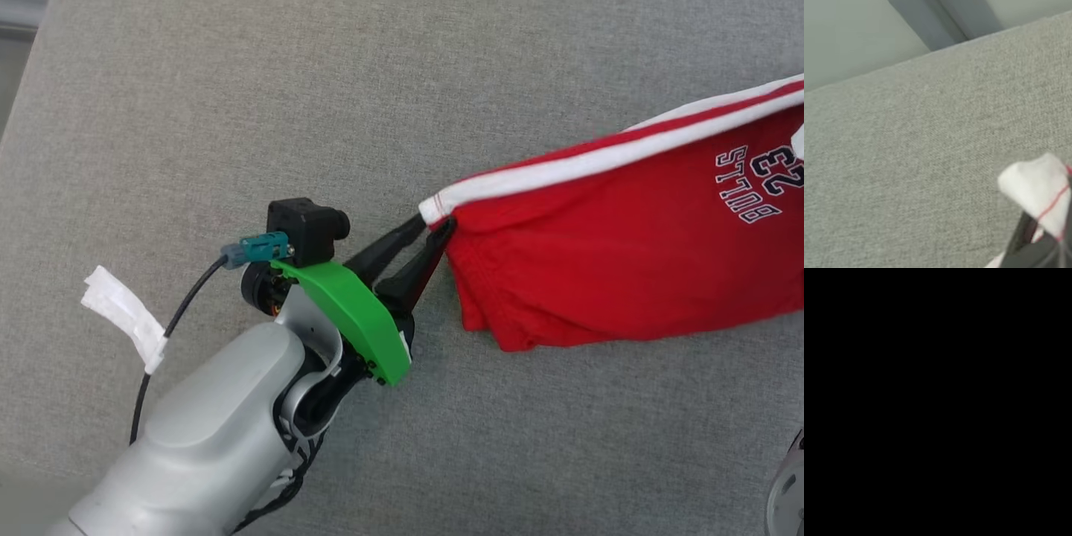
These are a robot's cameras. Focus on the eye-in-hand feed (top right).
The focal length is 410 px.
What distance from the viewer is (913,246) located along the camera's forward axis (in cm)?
17.8

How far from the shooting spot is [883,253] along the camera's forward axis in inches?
7.25

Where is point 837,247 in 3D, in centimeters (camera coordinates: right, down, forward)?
(-4.4, 5.2, 20.0)

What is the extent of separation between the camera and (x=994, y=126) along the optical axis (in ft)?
0.637

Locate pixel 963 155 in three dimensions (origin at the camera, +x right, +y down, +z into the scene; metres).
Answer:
(0.012, 0.010, 0.193)

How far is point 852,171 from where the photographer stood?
0.226m

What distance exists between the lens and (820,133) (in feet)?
0.851

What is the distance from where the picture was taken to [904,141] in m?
0.220

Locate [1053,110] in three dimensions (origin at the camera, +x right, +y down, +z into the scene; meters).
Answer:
(0.052, -0.011, 0.182)

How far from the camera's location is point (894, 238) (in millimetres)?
186

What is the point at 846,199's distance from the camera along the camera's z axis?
0.216 metres

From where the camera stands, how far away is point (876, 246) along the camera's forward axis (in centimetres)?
18.8

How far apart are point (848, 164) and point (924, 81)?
0.060 m
